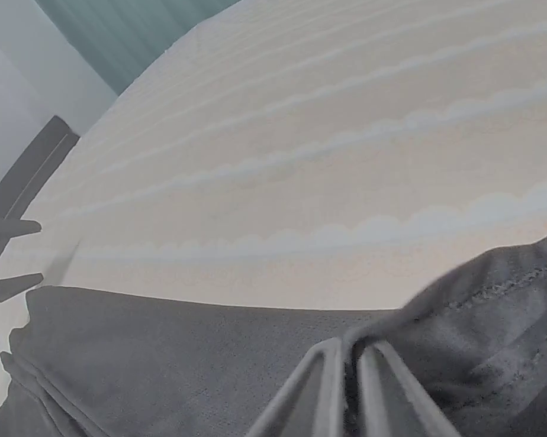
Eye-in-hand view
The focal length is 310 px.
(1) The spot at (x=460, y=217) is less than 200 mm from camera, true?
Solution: Yes.
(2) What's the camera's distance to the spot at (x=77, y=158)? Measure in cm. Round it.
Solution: Roughly 78 cm.
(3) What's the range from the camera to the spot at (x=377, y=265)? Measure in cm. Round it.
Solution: Roughly 14 cm.
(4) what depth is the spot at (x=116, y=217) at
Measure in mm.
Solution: Roughly 357 mm.
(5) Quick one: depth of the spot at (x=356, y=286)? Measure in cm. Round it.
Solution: Roughly 14 cm.
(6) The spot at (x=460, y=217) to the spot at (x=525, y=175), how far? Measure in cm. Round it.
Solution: Roughly 4 cm.
